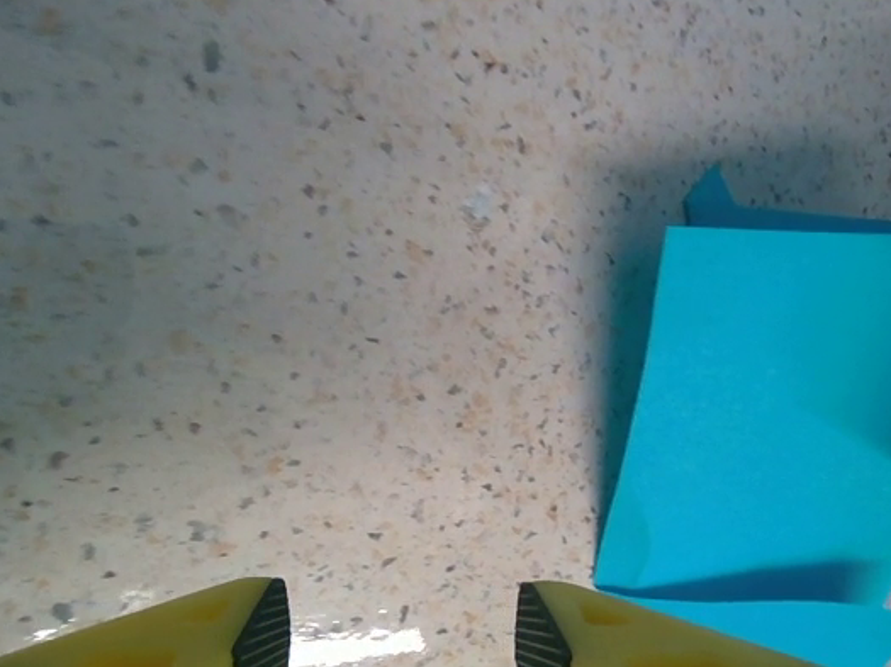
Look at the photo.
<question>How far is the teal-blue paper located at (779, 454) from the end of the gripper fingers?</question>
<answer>about 13.1 centimetres</answer>
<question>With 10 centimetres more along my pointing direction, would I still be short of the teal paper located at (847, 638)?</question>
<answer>no</answer>
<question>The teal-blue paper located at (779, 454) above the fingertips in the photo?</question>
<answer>yes</answer>
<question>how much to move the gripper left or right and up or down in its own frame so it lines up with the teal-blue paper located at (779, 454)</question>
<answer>10.0 centimetres to the right and 2.7 centimetres down</answer>
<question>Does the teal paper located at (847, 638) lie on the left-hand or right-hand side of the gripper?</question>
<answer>right</answer>
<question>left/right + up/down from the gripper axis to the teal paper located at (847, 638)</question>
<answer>14.2 centimetres to the right and 9.9 centimetres down</answer>
